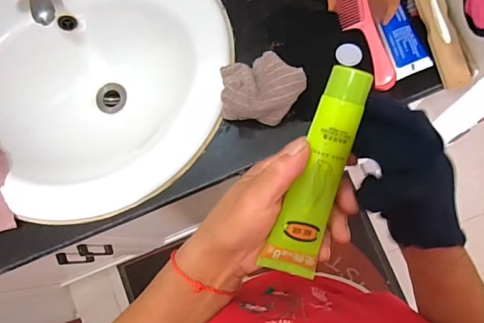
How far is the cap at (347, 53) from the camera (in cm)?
57.5
